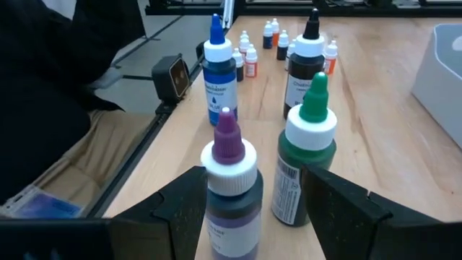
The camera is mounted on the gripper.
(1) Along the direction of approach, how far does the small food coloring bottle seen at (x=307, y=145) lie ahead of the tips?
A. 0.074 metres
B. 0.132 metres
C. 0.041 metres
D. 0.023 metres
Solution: D.
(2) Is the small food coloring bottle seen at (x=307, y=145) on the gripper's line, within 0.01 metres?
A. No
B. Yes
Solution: A.
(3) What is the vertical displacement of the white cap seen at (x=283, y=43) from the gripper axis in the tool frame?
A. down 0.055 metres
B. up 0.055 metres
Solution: B.
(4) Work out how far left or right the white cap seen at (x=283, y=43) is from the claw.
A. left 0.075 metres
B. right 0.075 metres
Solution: B.
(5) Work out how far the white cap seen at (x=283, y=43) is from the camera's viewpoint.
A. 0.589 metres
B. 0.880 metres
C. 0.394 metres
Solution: C.
